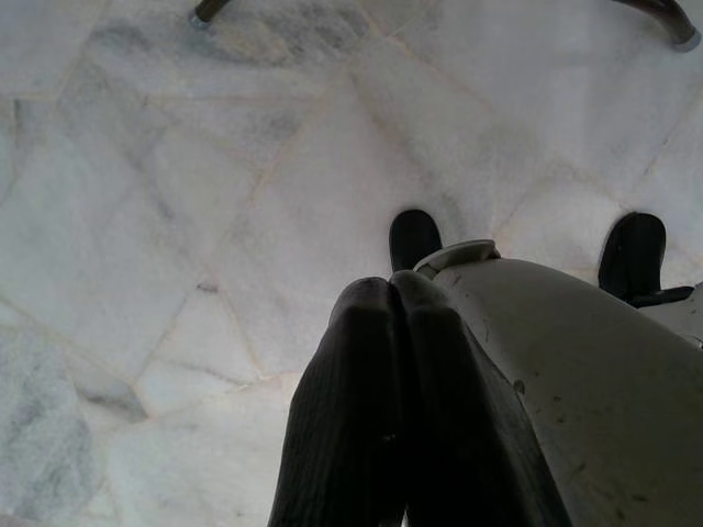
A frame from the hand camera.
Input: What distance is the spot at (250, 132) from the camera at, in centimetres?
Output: 63.7 centimetres
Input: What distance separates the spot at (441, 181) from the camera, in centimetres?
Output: 62.7 centimetres
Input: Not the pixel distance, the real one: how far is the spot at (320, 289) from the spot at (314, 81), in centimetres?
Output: 29.0 centimetres
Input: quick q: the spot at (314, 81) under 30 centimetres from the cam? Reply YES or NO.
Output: NO
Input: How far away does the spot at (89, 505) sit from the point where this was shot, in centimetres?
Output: 73.6 centimetres
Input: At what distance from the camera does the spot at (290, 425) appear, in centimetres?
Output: 6.5 centimetres
